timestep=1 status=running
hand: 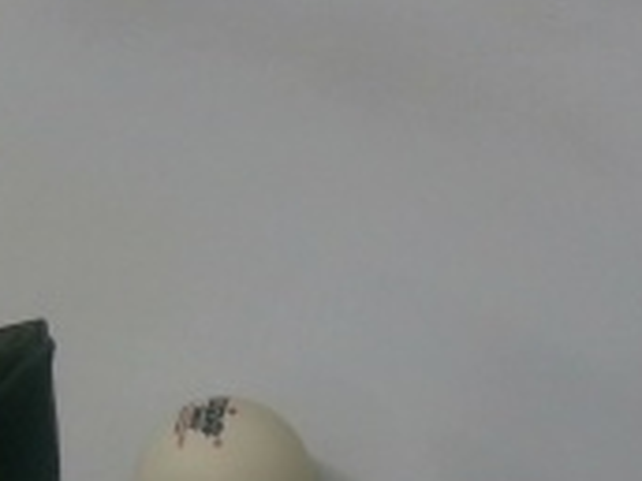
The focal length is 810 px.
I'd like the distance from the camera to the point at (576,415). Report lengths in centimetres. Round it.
21 cm
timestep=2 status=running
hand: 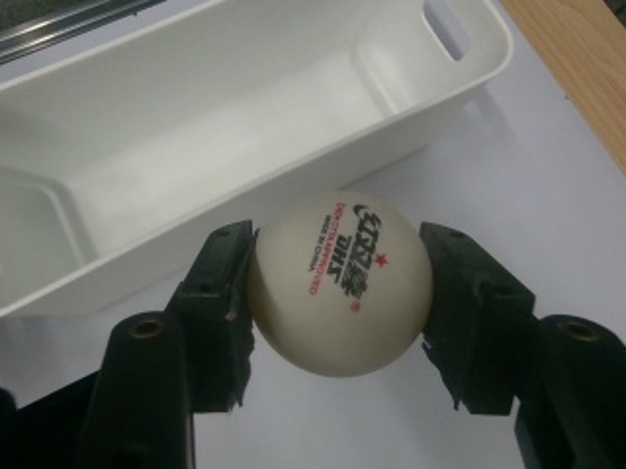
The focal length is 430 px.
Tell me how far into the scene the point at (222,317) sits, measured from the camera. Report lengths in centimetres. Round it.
8 cm
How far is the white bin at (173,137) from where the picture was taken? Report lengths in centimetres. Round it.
28 cm
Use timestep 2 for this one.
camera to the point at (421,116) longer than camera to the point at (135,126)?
no
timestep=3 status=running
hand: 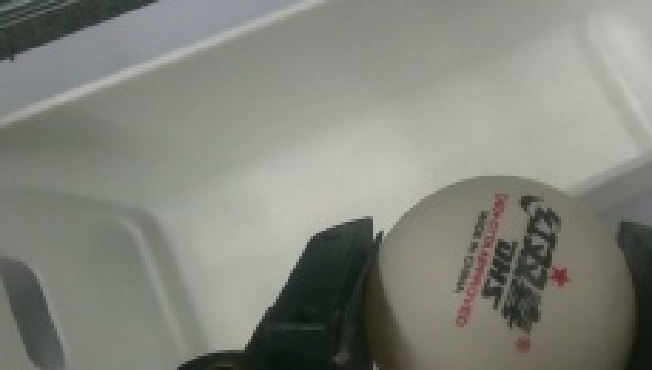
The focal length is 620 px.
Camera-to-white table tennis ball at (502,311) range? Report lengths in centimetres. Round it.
8 cm
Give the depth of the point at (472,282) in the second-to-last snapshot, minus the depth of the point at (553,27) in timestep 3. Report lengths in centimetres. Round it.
-21 cm
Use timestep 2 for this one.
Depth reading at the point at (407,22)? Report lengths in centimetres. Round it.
27 cm
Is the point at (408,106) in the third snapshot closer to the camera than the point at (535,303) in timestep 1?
no
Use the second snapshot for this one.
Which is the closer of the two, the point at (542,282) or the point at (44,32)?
the point at (542,282)
